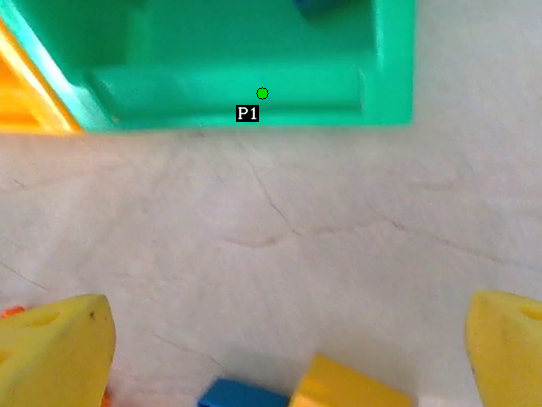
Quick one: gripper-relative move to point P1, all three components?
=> left by 1 cm; up by 2 cm; forward by 7 cm
